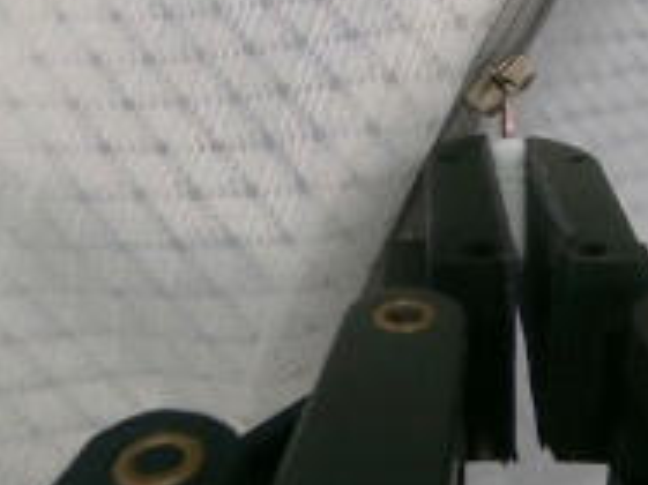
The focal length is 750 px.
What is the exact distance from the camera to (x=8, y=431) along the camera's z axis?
136 millimetres

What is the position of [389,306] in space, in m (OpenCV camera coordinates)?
(0.007, 0.007, 0.079)

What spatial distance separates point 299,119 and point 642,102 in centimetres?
7.8

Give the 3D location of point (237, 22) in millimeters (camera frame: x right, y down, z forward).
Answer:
(-16, -42, 148)

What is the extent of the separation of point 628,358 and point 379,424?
27 millimetres

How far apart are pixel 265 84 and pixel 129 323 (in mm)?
49

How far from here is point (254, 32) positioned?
0.473 feet

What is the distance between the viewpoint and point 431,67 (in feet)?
0.435

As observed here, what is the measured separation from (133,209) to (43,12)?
0.046 meters

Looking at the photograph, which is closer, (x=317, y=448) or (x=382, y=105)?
(x=317, y=448)

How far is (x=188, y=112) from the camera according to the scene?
0.464 feet

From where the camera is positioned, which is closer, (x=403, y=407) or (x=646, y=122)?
(x=403, y=407)

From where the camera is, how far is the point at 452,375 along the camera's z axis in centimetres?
6.7

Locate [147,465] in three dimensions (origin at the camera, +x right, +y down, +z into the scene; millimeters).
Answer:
(-14, 18, 64)

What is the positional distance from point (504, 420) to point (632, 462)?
0.016 meters

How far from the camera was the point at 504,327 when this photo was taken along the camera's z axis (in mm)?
86

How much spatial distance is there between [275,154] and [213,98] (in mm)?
17

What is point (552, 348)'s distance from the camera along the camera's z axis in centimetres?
8.4

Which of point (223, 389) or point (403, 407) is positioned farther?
point (223, 389)

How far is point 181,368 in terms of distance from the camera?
137mm

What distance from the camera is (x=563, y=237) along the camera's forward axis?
0.278 ft
